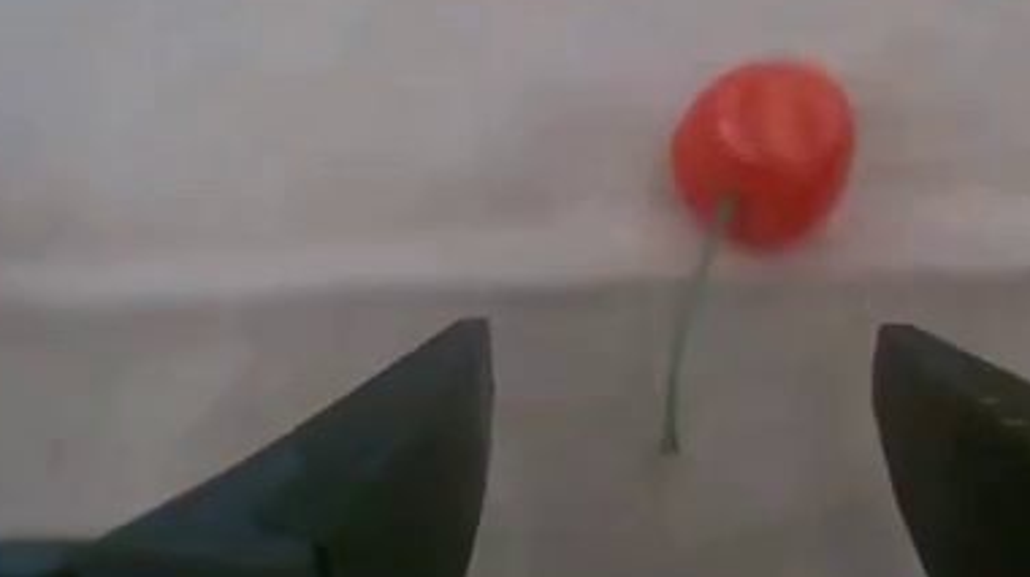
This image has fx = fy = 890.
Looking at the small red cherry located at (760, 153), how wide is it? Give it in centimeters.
2.5
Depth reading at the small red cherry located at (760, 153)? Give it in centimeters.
11.7
